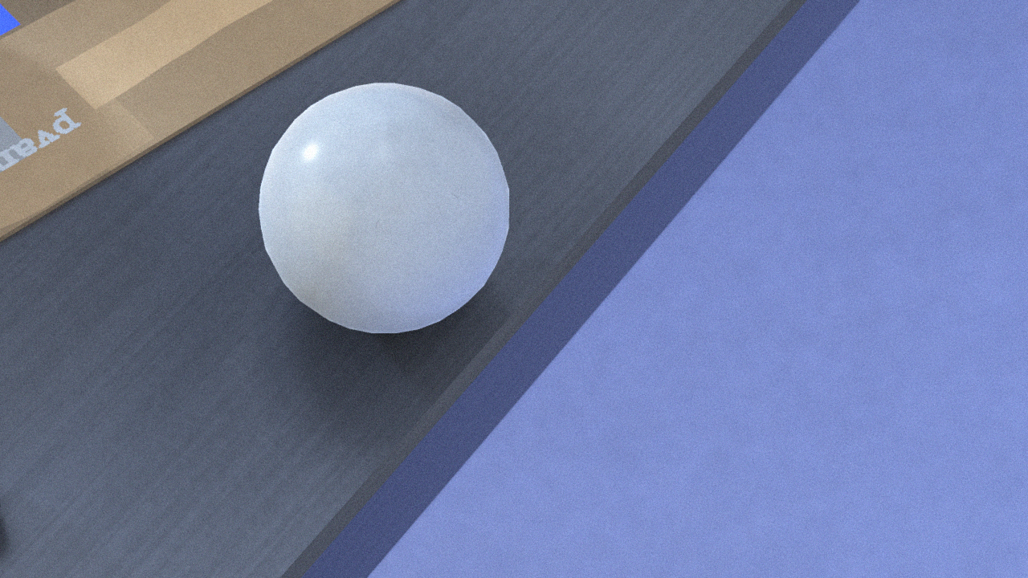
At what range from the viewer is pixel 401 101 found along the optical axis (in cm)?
33.4

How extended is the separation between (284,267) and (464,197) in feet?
0.11

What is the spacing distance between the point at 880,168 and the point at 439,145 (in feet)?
3.46

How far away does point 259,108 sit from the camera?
1.271 ft

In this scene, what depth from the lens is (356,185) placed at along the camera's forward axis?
326 millimetres

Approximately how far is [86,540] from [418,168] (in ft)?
0.27

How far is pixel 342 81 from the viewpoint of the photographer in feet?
1.29

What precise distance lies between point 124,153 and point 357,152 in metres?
0.07

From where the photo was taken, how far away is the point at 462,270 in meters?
0.33

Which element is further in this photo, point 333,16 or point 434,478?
point 333,16

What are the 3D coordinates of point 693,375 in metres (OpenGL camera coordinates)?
(0.111, -0.053, -1.252)

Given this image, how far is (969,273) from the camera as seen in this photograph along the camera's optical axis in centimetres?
130.3

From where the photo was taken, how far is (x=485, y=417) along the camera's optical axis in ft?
1.21

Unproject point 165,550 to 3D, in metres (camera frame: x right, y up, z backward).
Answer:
(-0.057, -0.043, -0.331)

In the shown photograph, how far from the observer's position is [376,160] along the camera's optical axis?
1.071ft

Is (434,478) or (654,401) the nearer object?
(434,478)

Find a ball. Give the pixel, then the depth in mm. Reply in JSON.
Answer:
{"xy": [384, 208], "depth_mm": 325}

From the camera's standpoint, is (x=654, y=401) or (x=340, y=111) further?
(x=654, y=401)
